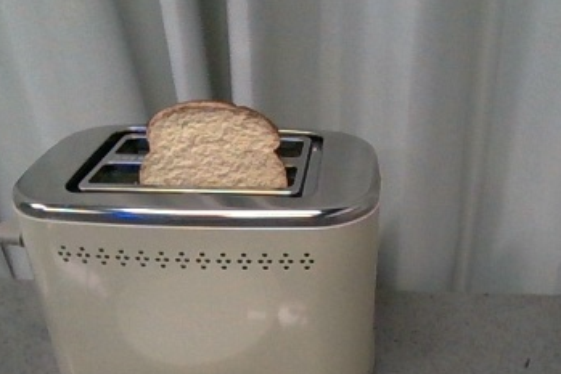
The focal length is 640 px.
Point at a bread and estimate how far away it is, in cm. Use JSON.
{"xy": [214, 146], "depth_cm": 43.7}
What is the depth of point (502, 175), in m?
0.613
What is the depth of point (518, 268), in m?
0.650
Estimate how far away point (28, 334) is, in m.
0.589
